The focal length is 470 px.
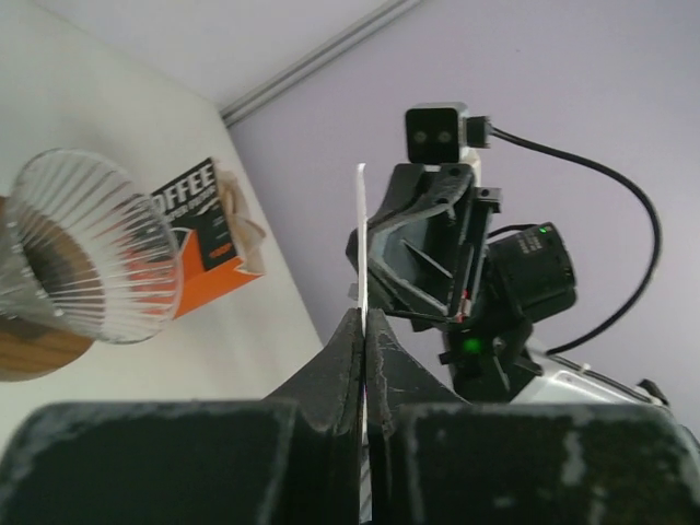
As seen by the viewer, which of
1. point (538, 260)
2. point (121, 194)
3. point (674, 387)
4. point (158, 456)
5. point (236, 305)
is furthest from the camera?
point (674, 387)

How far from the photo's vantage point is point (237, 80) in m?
0.919

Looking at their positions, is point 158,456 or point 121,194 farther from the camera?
point 121,194

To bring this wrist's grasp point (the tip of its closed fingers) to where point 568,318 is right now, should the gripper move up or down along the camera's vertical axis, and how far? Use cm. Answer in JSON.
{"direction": "down", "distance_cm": 8.0}

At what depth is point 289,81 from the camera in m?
0.950

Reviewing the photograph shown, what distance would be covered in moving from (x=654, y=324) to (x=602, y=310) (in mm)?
86

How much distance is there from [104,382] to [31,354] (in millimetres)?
224

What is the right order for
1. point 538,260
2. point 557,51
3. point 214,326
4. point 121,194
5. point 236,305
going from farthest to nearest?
point 557,51
point 236,305
point 214,326
point 538,260
point 121,194

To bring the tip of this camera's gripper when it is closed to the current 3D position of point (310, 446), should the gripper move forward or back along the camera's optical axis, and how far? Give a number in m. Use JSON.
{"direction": "back", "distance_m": 0.106}

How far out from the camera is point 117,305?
25.6 centimetres

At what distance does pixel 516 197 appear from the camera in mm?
828

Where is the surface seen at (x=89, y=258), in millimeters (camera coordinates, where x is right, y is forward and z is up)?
(-146, 268, 2)

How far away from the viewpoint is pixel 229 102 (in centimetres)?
96.9

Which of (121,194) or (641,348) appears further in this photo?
(641,348)

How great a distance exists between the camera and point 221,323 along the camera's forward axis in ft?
2.077

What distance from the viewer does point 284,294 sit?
840 millimetres

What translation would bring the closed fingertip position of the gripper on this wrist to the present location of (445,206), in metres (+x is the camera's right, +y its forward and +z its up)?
(0.051, 0.122, 0.051)

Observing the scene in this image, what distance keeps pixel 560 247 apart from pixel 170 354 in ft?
1.349

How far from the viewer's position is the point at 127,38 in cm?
71.7

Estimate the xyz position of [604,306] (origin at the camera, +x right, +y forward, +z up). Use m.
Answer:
(0.435, 0.782, -0.076)

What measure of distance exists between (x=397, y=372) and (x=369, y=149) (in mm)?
861

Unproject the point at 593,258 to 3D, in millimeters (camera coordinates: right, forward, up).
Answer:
(419, 788, 7)

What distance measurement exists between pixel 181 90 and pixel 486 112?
55.0cm

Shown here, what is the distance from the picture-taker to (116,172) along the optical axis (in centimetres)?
24.4

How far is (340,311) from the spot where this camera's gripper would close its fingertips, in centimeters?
78.2

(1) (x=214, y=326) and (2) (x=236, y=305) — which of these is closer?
(1) (x=214, y=326)

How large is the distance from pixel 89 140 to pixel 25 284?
44.3 centimetres
